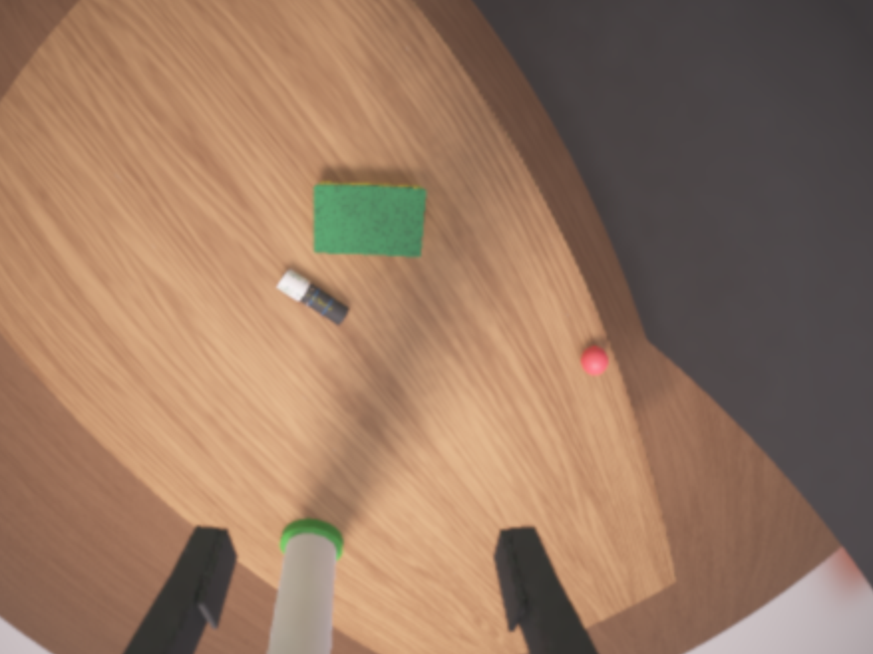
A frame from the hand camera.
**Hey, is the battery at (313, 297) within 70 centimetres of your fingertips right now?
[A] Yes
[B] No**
[A]

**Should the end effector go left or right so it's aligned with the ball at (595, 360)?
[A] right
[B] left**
[A]

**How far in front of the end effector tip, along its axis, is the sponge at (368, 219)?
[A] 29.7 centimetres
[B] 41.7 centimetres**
[A]

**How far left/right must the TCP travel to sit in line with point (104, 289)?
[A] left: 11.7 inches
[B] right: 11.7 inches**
[A]

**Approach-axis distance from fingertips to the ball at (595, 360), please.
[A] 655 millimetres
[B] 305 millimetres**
[B]

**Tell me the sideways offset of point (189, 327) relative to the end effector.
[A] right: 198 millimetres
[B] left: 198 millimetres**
[B]

